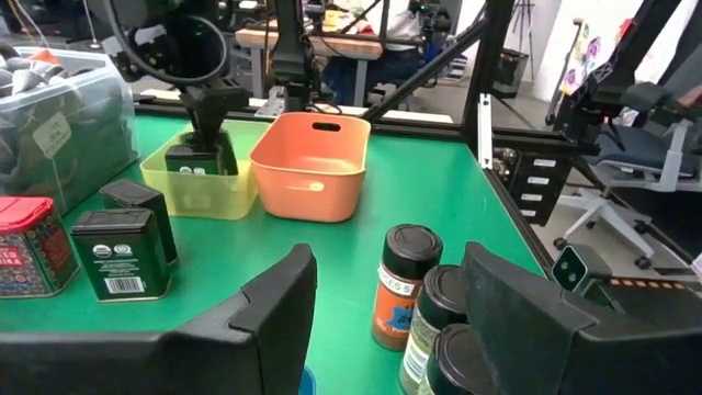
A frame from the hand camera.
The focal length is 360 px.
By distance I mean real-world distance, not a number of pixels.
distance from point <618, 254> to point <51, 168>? roughly 2467 mm
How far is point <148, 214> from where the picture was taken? roughly 310 mm
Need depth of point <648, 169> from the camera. roughly 1739 mm
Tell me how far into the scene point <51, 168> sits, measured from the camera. roughly 403 mm
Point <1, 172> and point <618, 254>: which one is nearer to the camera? point <1, 172>
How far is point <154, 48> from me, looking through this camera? roughly 341 mm
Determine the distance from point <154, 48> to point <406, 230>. roughly 297 mm
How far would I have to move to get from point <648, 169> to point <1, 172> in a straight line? roughly 2286 mm
